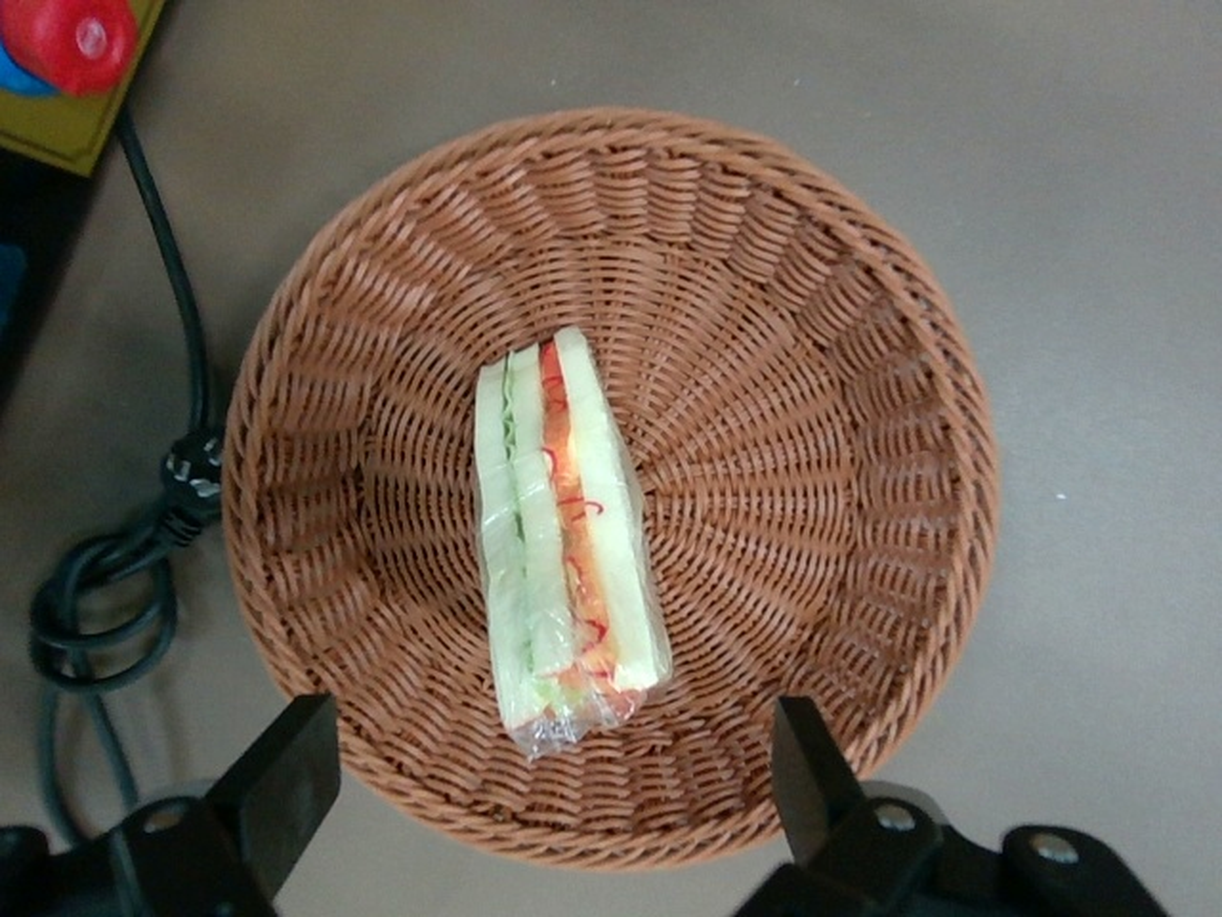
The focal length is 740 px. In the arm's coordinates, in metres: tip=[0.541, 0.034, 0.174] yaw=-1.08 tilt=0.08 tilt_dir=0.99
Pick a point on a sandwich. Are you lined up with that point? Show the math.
Sandwich: at (564, 543)
Spot straight below the gripper: (581, 627)
Offset right in the image ~ -0.007 m
Offset up in the image ~ 0.022 m
Image right, in the arm's axes = (cos(yaw), sin(yaw)) = (cos(-1.08), sin(-1.08)) = (0.471, -0.882)
Image up, in the arm's axes = (-sin(yaw), cos(yaw)) = (0.882, 0.471)
Move = offset right * image right + offset up * image up = -0.007 * (0.471, -0.882) + 0.022 * (0.882, 0.471) = (0.016, 0.017) m
Target = tip + move = (0.541, 0.034) + (0.016, 0.017) = (0.557, 0.051) m
Distance to move = sqrt(0.016**2 + 0.017**2) = 0.023 m
Lined up (within 0.02 m)? 0.023 >= 0.02, so no
